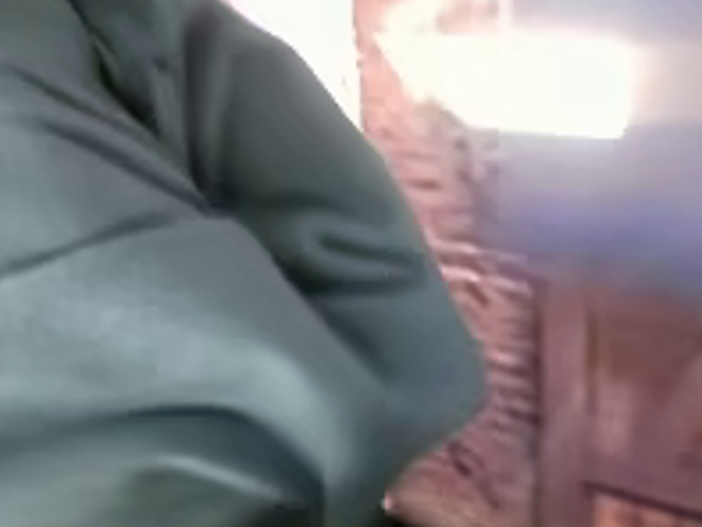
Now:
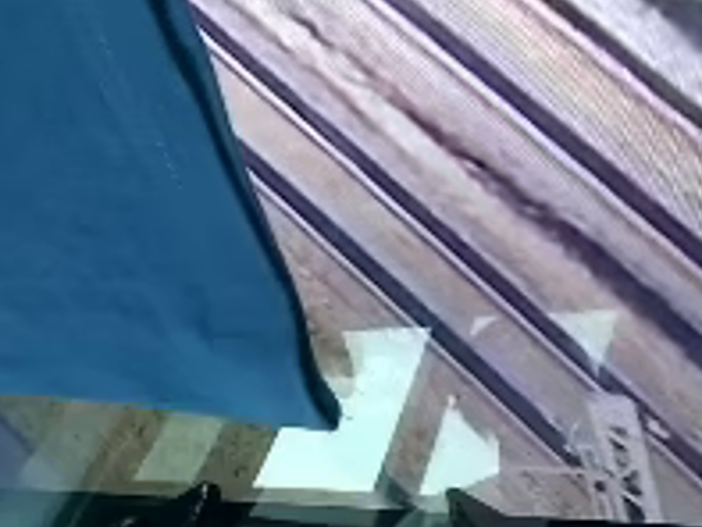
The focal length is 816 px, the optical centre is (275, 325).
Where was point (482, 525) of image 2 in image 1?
on the gripper
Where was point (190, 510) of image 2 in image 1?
on the gripper
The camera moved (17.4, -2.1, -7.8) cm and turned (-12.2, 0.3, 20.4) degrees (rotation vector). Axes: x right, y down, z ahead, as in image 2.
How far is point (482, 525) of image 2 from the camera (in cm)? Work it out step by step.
Same point in image 1: it moves with the camera, so can't triangulate
Depth by eye ≈ 16.6 cm
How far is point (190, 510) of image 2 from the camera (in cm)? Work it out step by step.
Same point in image 1: it moves with the camera, so can't triangulate
Depth by eye ≈ 17.4 cm
